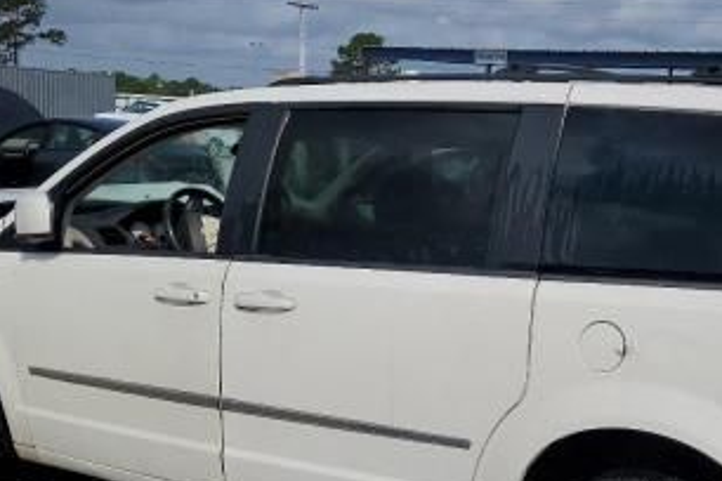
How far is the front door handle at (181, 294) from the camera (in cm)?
421.5
